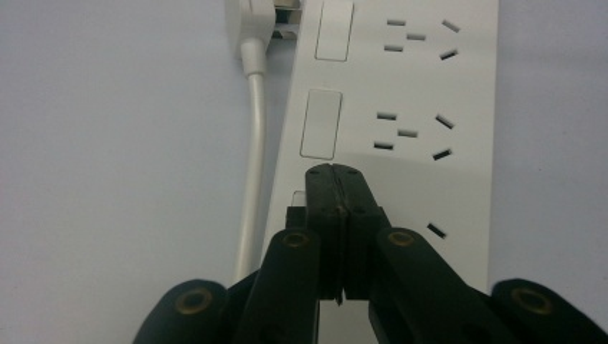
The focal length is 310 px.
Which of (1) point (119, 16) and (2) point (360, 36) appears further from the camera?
(1) point (119, 16)

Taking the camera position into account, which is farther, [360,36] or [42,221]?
[42,221]

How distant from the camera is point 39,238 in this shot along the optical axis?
0.16 m

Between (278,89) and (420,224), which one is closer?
(420,224)

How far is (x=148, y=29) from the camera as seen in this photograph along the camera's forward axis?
175 millimetres

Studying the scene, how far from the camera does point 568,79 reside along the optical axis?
0.488 ft

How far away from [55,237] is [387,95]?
0.17 metres

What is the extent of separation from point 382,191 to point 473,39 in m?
0.08

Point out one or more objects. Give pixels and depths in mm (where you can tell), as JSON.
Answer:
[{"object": "rocker switch", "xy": [300, 198]}, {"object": "white plug", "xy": [254, 22], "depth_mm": 136}, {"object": "white cord", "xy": [254, 144]}]

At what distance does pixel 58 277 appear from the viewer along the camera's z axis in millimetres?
152

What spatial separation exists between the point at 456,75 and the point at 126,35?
0.571 ft

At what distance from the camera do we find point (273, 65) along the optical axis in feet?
0.54

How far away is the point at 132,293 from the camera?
0.15m

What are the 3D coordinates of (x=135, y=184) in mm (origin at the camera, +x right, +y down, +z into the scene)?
(-85, 6, 158)

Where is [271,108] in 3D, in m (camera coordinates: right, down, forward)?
(-0.016, -0.032, 0.158)

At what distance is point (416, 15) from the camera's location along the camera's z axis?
0.441ft

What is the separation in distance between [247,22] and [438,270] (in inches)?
4.88

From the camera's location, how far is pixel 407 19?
0.13 metres
